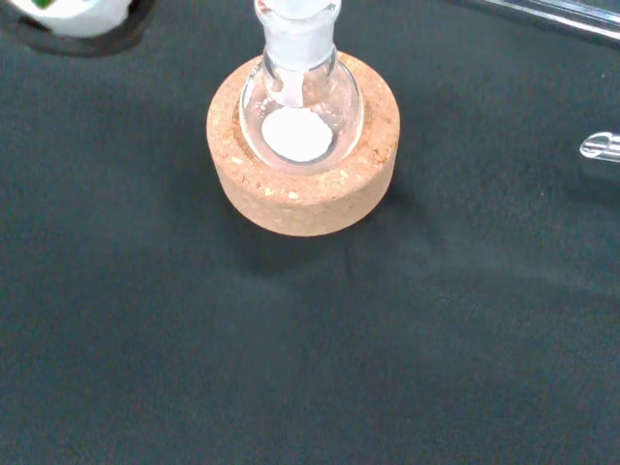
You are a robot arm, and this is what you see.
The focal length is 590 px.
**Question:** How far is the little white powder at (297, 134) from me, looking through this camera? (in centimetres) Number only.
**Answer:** 22.9

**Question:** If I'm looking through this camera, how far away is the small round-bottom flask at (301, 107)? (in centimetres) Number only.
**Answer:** 22.1

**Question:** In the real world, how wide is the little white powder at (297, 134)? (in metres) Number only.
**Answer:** 0.028

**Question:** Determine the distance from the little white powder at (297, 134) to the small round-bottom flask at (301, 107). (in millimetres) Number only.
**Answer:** 12

